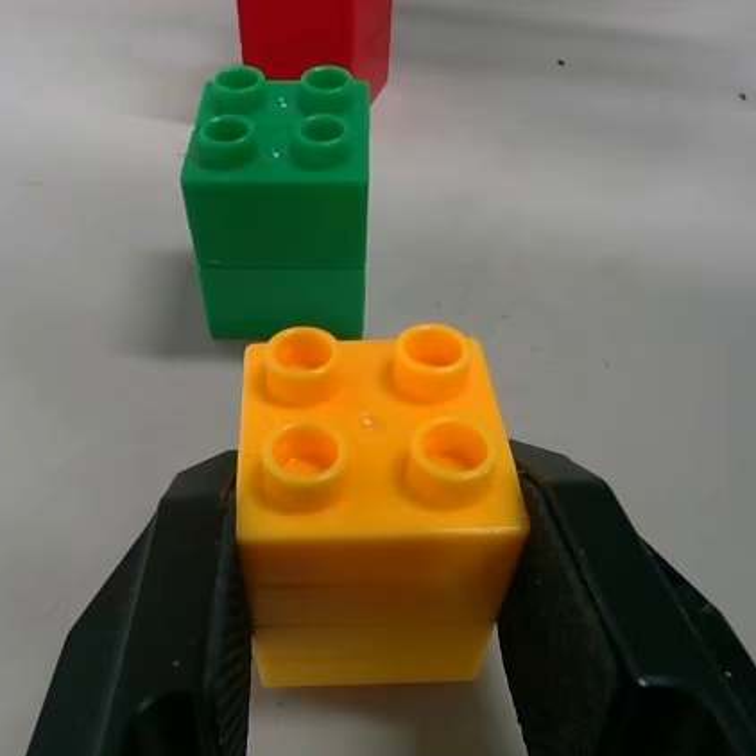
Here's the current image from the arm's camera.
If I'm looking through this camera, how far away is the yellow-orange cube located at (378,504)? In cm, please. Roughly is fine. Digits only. 8
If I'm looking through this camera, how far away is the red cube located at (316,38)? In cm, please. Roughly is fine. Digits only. 16
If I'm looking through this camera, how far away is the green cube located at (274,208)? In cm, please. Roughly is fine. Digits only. 12
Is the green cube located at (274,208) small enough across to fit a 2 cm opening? no
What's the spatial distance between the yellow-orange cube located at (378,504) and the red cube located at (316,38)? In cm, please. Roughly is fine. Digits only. 13
